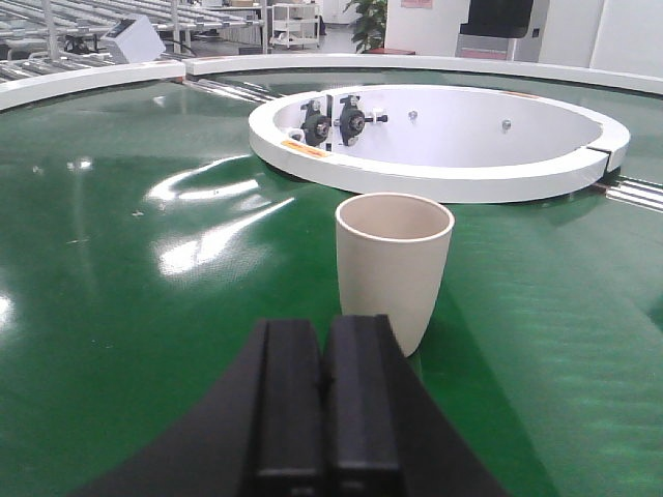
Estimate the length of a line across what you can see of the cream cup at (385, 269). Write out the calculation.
Actual size ≈ 7.0 cm
Edges: (337, 259), (440, 282)
Size in the image = √((440 − 337)² + (282 − 259)²) = 106 px
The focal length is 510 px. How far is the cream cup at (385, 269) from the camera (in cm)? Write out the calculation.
Distance from the camera = focal length × actual size / size in the image = 510 × 7.0 / 106 = 33.7 cm
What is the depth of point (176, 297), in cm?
42.1
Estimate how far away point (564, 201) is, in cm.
62.8
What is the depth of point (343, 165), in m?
0.62
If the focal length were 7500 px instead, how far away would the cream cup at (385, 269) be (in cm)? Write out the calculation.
Distance from the camera = focal length × actual size / size in the image = 7500 × 7.0 / 106 = 495.3 cm
